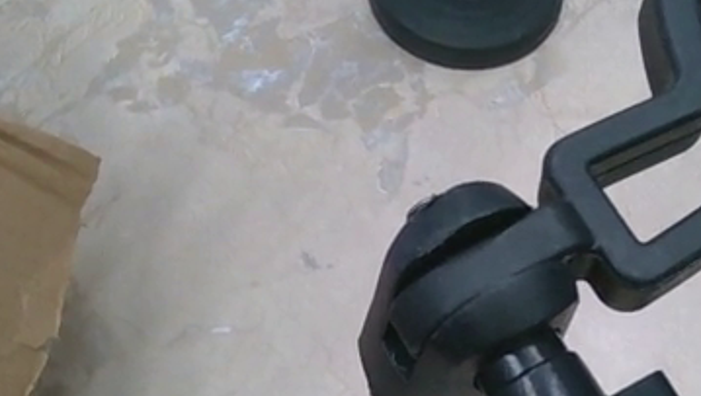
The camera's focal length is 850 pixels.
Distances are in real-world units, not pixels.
The direct distance between point column 305, row 110 and point column 239, row 393 works out to 15.4 cm.
The camera depth at point column 239, row 393 is 39.3 cm.
Between point column 151, row 77 and point column 621, row 135, the one that lies farther from the camera is point column 151, row 77.
Between point column 79, row 166 and point column 305, row 110, the one more in the foreground is point column 79, row 166.
The image puts point column 4, row 324 at a depth of 31.2 cm.
Along the camera's viewing axis, point column 217, row 20 is 48.8 cm out.
A straight line from point column 217, row 20 to point column 79, row 166 would be 16.8 cm long.
The 3D distance between point column 621, row 135 and point column 151, row 77 comes to 41.0 cm.
